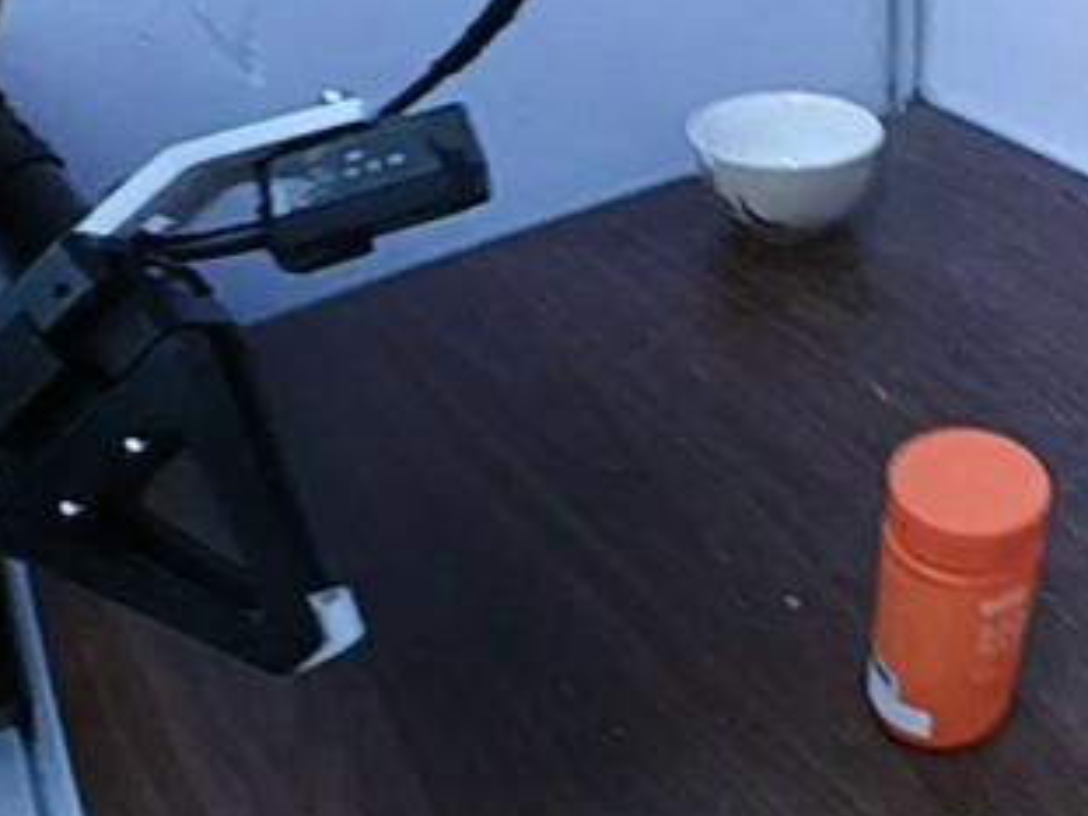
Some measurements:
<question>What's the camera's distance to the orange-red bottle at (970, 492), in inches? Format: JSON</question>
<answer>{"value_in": 14.1}</answer>
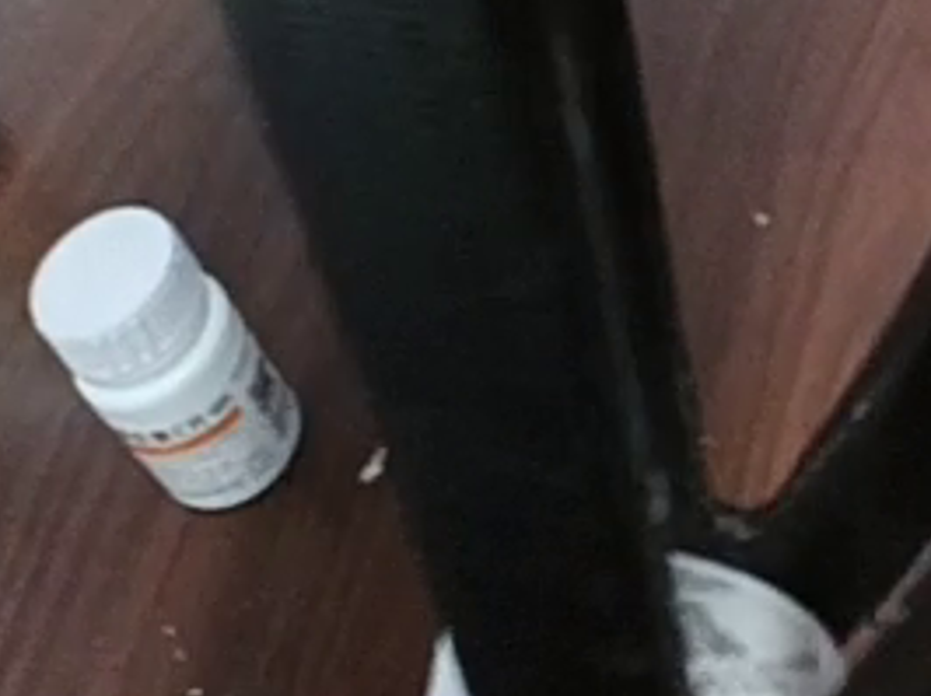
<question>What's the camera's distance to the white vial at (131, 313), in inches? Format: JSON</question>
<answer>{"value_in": 7.3}</answer>
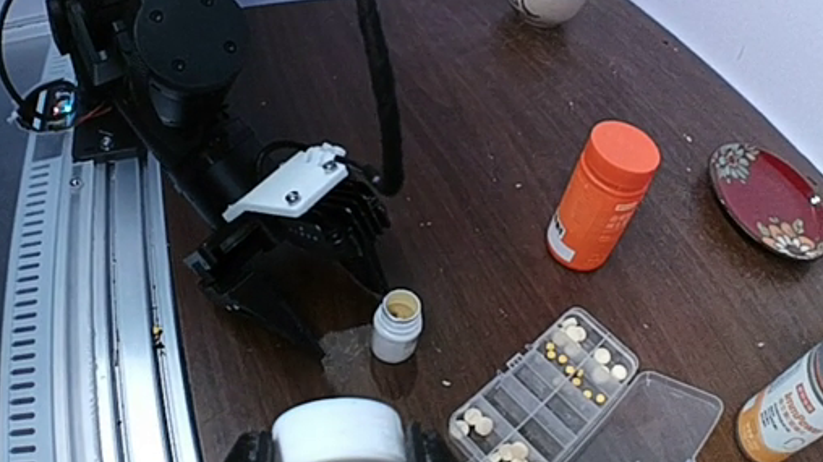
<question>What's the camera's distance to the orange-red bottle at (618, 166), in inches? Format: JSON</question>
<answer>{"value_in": 12.4}</answer>
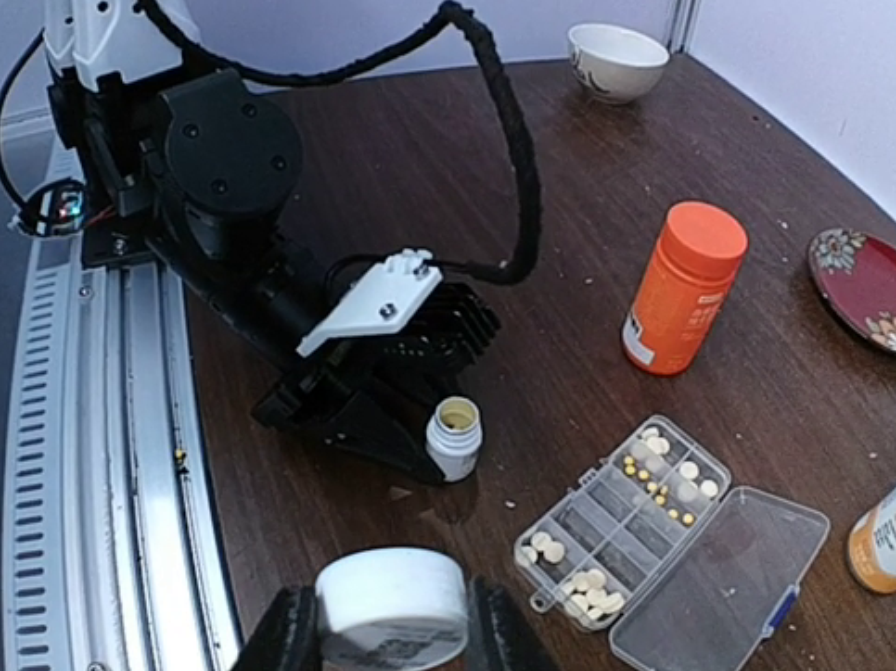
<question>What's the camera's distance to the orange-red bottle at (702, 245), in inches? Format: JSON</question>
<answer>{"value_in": 12.7}</answer>
